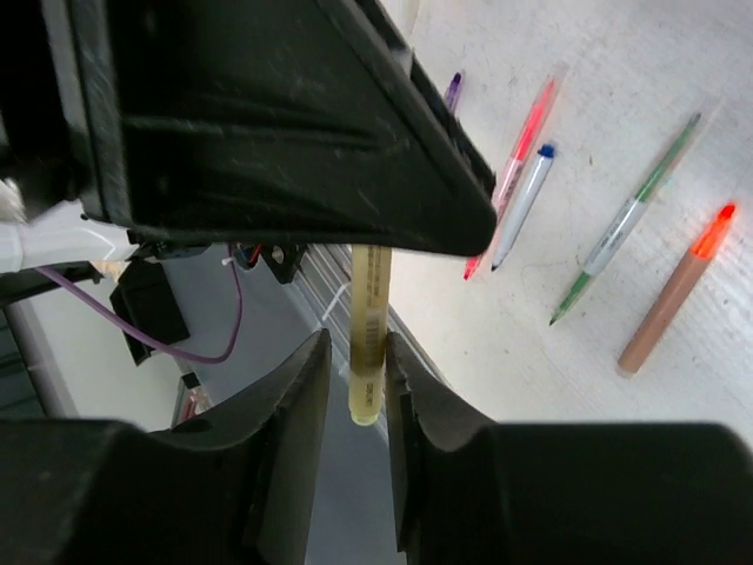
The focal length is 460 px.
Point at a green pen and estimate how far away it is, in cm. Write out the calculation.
Position in the image: (631, 212)
Opposite edges: (551, 324), (701, 114)
Size in pixels = √((701 − 551)² + (324 − 114)²) = 258 px
True size ≈ 13.5 cm
Depth = focal length × true size ÷ size in pixels = 460 × 13.5 ÷ 258 = 24.1 cm
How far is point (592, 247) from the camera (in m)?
0.263
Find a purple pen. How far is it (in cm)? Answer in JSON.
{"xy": [453, 91], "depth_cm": 29.3}
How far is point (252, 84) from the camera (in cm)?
8.9
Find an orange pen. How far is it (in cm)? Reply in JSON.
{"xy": [701, 252], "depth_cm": 21.7}
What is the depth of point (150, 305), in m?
0.801
